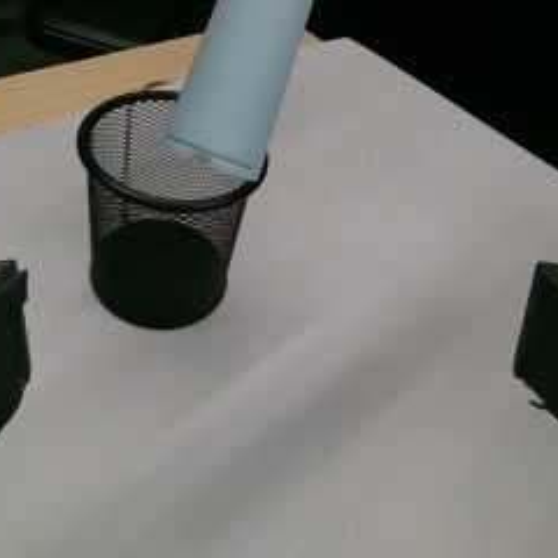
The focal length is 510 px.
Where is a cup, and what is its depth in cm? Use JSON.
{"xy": [166, 203], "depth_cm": 21.6}
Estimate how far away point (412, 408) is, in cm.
29.0
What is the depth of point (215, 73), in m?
0.140
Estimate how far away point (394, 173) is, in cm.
43.2
